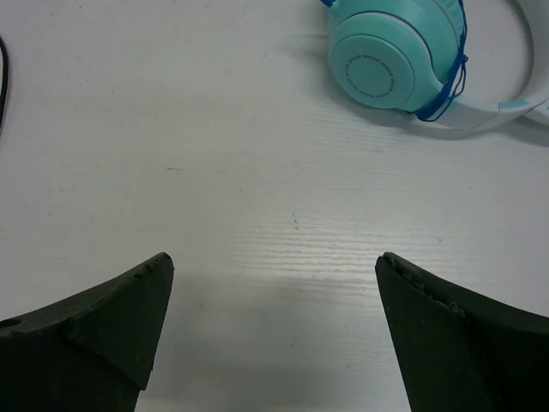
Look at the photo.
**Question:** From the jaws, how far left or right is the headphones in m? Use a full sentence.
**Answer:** Taken left-right from the claw, the headphones is located 0.074 meters right.

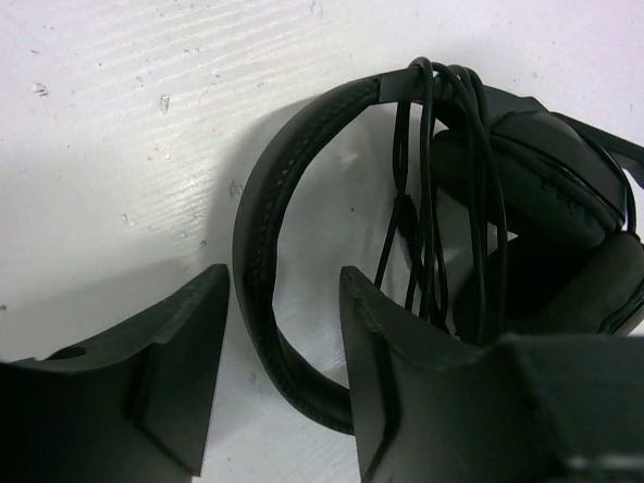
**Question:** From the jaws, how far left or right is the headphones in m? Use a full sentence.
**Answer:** Taken left-right from the claw, the headphones is located 0.100 meters right.

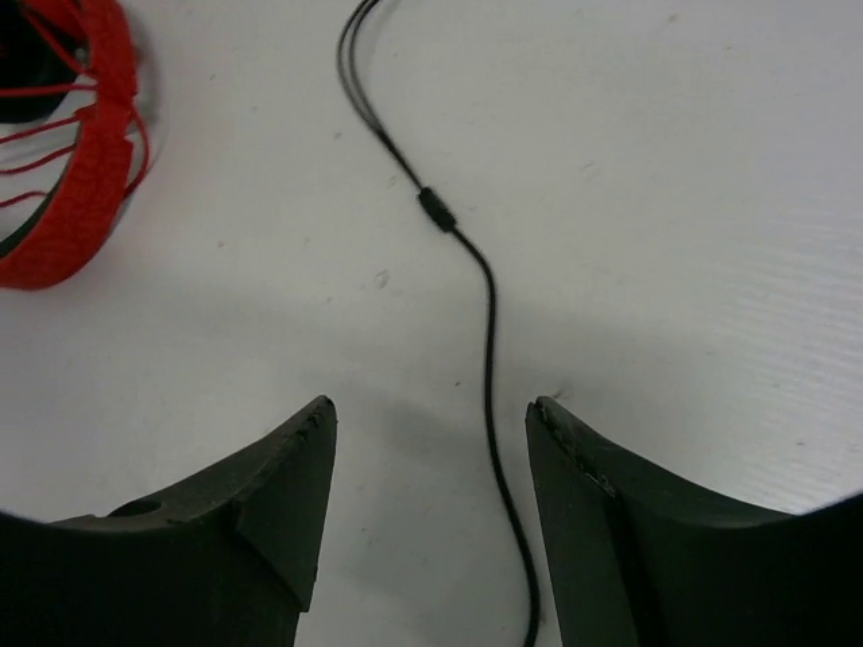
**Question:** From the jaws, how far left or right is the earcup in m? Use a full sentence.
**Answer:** Taken left-right from the claw, the earcup is located 0.257 meters left.

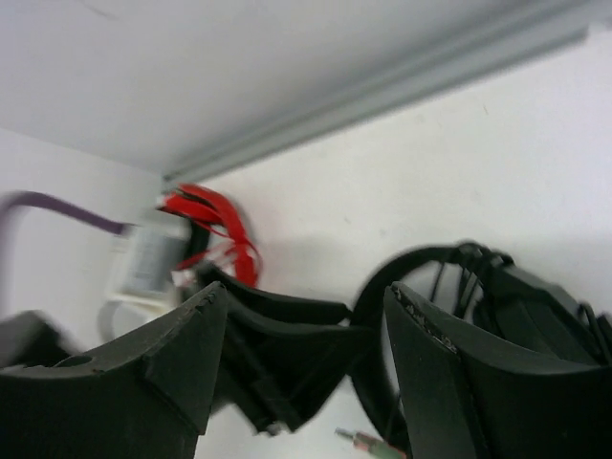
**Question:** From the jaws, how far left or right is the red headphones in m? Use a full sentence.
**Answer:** Taken left-right from the claw, the red headphones is located 0.124 meters left.

